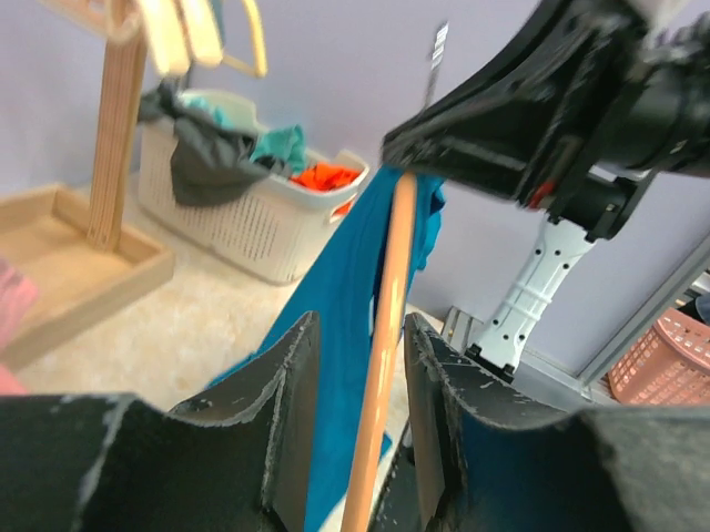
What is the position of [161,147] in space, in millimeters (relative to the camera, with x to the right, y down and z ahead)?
(-327, -195, 706)

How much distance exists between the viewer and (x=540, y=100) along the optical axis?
0.689 ft

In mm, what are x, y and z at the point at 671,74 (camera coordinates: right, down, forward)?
(151, -94, 209)

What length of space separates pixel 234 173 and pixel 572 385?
73.4 centimetres

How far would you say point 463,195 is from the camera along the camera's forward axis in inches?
32.35

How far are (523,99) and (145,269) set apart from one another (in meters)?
0.556

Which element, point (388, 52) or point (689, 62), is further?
point (388, 52)

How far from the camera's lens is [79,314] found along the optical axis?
1.704 ft

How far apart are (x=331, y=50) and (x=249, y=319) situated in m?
0.514

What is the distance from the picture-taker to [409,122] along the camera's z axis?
246 millimetres

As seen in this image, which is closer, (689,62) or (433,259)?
(689,62)

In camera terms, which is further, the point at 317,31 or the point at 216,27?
the point at 317,31

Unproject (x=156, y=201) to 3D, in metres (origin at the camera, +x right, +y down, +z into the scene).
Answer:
(-0.362, -0.117, 0.766)

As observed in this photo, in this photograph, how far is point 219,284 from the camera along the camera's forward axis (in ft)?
2.342

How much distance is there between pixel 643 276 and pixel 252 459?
86.9cm

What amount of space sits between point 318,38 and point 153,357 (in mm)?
623

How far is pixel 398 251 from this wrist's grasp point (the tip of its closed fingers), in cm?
8.5

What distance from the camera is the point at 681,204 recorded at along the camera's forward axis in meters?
0.697

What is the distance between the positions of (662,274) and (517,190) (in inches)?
26.40

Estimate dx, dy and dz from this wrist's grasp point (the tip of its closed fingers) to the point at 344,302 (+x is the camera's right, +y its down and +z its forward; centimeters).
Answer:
(-1.1, 0.4, 13.3)

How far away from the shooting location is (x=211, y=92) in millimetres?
860

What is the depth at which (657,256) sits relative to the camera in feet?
2.429

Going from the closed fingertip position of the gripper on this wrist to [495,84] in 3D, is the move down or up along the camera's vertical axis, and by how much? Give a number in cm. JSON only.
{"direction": "up", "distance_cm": 11.2}

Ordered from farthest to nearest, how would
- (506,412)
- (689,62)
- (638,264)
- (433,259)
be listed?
1. (433,259)
2. (638,264)
3. (689,62)
4. (506,412)

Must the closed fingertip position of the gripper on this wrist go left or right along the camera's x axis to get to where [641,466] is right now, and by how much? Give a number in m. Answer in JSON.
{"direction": "right", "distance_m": 0.020}

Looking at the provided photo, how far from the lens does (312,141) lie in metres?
0.888

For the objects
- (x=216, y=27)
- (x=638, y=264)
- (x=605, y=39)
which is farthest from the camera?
(x=638, y=264)
